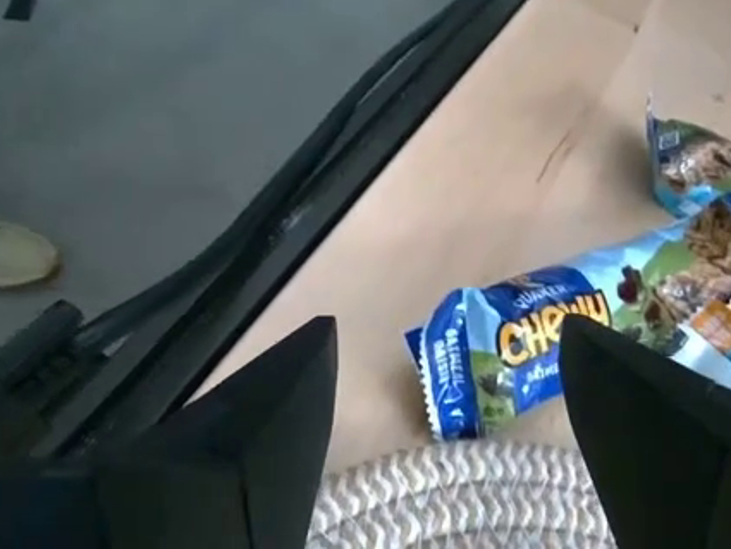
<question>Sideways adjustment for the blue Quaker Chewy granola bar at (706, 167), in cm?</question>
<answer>Just about 9.3cm right.</answer>
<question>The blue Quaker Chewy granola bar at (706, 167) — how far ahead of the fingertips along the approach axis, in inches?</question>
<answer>About 3.2in, forward only.</answer>
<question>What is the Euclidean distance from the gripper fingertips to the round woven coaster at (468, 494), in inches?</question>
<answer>That's about 1.8in.</answer>
